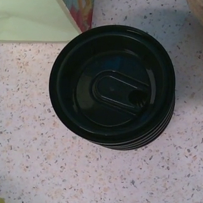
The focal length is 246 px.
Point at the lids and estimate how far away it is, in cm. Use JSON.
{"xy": [112, 86], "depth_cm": 19.8}
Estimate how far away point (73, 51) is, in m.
0.184
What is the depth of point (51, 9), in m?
0.201
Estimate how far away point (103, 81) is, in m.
0.198
